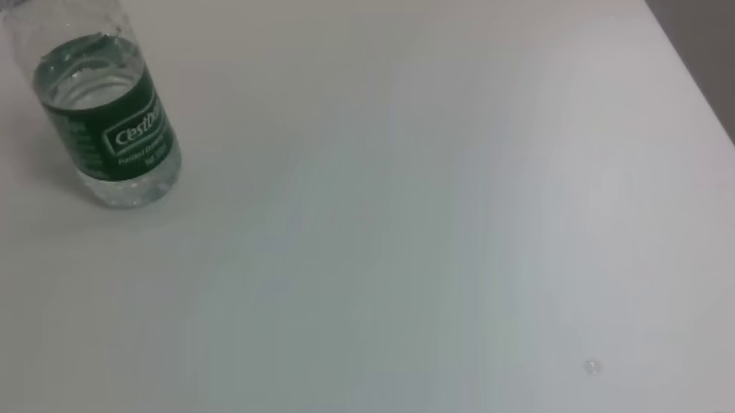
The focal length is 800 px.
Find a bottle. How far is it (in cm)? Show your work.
Location: (102, 118)
Endpoints: (40, 104), (145, 60)
Apparent size = sqrt((145 - 40)**2 + (104 - 60)**2) = 114 px
Actual size ~ 5.8 cm
Distance = focal length * actual size / apparent size = 800 * 5.8 / 114 = 40.7 cm
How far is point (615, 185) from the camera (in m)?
0.462
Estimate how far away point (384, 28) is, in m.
0.562
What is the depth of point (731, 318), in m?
0.404
